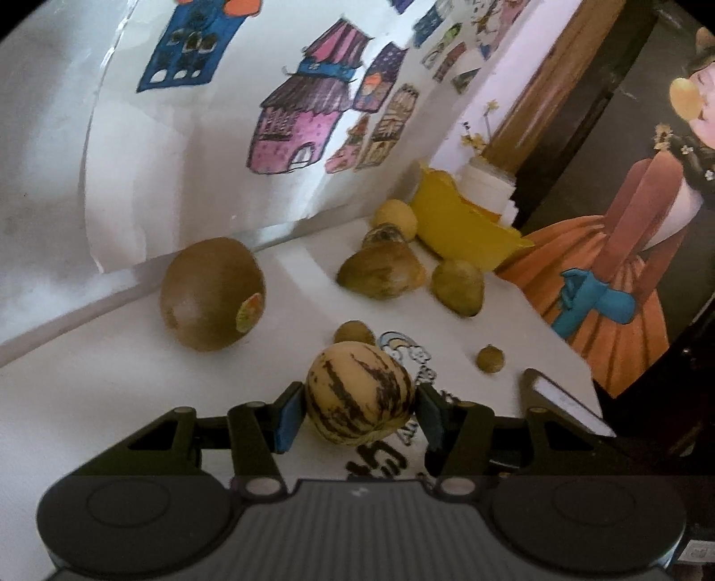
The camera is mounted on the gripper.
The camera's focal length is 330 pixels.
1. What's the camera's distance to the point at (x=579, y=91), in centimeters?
Around 55.4 centimeters.
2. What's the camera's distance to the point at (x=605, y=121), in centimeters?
It's about 55.5 centimeters away.
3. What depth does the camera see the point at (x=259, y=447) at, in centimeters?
Estimated at 7.7 centimeters.
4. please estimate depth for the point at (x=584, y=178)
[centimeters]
The depth is 64.1 centimeters.
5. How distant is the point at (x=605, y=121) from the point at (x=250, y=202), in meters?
Somewhere around 0.869 meters.
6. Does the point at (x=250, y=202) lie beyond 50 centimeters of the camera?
no
